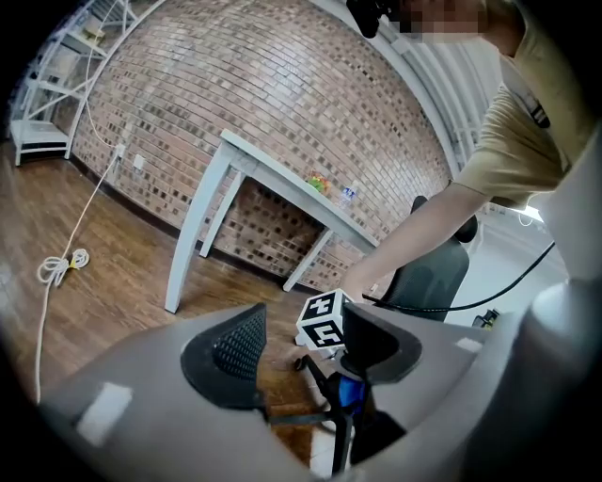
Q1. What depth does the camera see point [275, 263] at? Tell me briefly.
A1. Looking through the camera, point [275, 263] is about 115.4 cm away.

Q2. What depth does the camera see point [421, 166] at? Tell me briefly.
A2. Looking through the camera, point [421, 166] is about 121.3 cm away.

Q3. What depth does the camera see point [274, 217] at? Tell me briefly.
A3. Looking through the camera, point [274, 217] is about 101.2 cm away.

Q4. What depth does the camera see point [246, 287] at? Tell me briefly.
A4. Looking through the camera, point [246, 287] is about 95.4 cm away.

